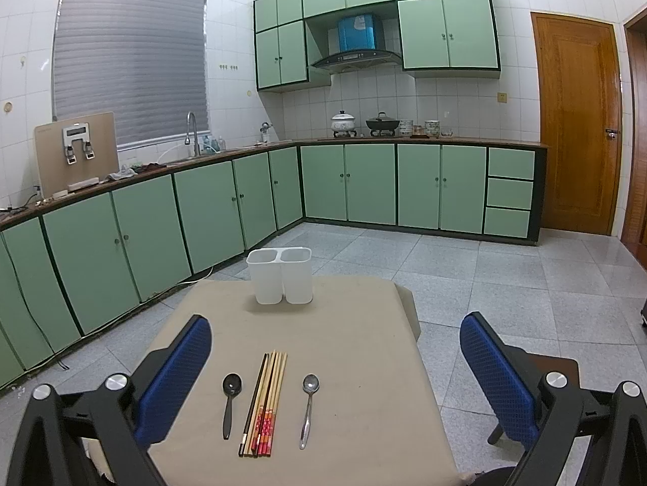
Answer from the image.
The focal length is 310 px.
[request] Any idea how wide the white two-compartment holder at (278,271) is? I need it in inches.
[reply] 5.8 inches.
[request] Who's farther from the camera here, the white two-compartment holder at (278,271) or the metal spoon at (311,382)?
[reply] The white two-compartment holder.
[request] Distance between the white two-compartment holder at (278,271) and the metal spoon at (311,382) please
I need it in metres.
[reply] 0.288 metres.
